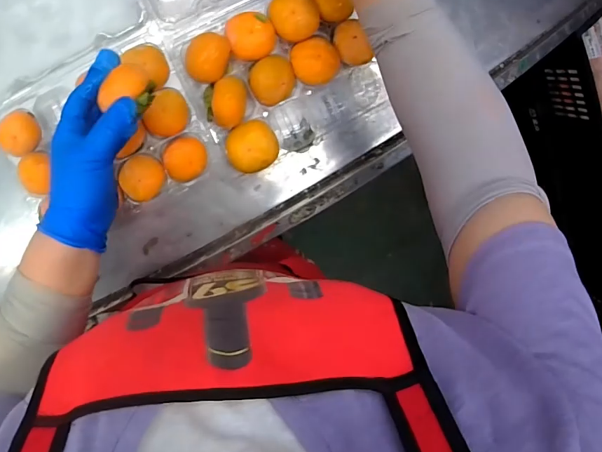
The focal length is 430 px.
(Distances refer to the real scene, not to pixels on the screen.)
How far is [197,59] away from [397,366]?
34.3 centimetres

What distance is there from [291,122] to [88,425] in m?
0.39

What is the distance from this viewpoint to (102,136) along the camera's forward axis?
0.30 metres

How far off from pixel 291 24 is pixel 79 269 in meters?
0.32

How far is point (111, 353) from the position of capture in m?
0.24

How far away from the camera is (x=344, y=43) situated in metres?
0.44

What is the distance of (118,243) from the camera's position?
1.581 ft

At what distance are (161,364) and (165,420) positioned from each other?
3.4 centimetres

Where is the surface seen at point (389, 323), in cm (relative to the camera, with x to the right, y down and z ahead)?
(5.9, 6.1, 26.6)

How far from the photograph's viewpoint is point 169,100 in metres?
0.42

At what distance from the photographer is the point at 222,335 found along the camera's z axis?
0.807ft

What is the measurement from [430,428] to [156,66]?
0.40m

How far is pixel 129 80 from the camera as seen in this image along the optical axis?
31.3cm

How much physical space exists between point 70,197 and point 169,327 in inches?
5.45

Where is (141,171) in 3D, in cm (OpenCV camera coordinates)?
(-16.5, -5.7, 42.6)

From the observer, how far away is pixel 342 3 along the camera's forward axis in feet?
1.39

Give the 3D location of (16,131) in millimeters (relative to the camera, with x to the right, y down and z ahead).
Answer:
(-293, -98, 372)

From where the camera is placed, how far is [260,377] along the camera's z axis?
0.741ft
